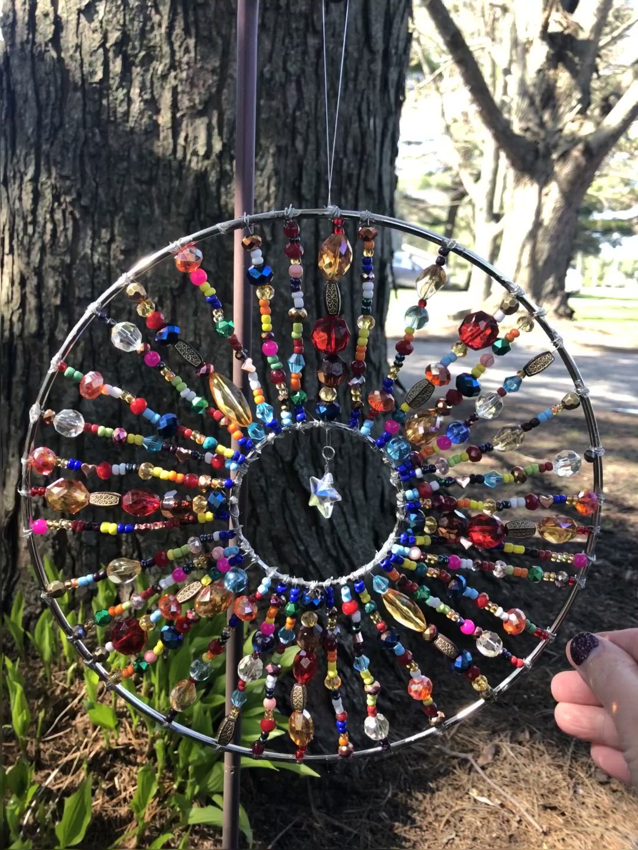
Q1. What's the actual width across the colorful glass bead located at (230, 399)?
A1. approx. 0.013 meters

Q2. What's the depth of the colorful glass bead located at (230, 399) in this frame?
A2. approx. 0.445 meters

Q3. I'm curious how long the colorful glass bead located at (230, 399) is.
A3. approx. 0.030 meters

